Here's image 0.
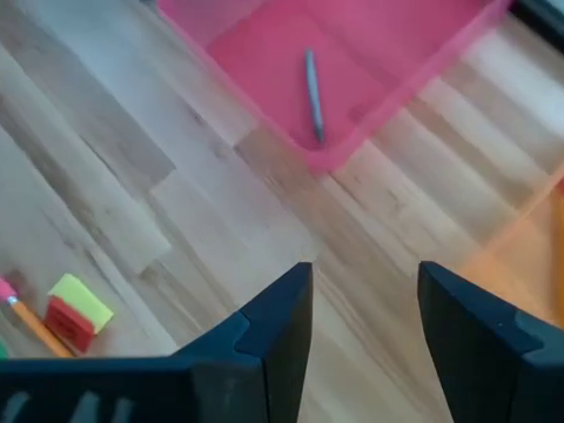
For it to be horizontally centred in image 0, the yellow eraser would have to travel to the right.
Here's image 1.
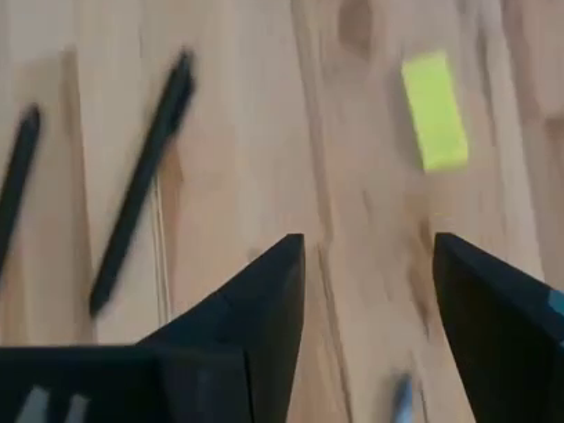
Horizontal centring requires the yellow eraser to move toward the left.
